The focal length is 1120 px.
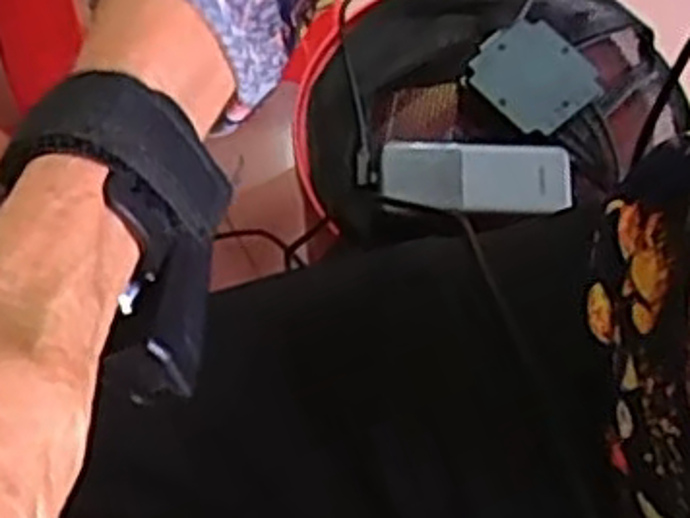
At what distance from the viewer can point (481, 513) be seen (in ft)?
1.568

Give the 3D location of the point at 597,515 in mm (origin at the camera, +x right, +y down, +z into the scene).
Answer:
(105, 106, 462)

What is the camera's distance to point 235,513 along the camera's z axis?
1.599 feet

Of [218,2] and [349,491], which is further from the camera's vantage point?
[349,491]

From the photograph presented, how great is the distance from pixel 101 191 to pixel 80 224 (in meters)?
0.012

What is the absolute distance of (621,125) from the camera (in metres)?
0.797

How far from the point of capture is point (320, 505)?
485 millimetres

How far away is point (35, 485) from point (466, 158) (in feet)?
1.787

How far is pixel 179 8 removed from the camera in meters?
0.290

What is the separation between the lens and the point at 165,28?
0.287 m

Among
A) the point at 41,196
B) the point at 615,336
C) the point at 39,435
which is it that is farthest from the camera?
the point at 615,336

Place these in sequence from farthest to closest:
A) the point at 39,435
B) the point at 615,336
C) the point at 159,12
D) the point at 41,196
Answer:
the point at 615,336 → the point at 159,12 → the point at 41,196 → the point at 39,435

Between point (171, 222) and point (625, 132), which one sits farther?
point (625, 132)

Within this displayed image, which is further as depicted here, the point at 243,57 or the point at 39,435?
the point at 243,57

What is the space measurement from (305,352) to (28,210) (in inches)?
10.27

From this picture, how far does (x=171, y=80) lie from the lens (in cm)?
28.6

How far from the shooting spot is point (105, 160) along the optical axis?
26.4 cm

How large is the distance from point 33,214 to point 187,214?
4.0 centimetres

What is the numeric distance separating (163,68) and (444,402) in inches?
9.95

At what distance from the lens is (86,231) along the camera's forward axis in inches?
10.03

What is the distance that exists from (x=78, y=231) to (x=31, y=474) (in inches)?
2.24

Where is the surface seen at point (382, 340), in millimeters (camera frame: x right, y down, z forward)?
(17, 37, 506)

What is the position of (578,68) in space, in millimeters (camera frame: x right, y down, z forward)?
(160, -130, 760)
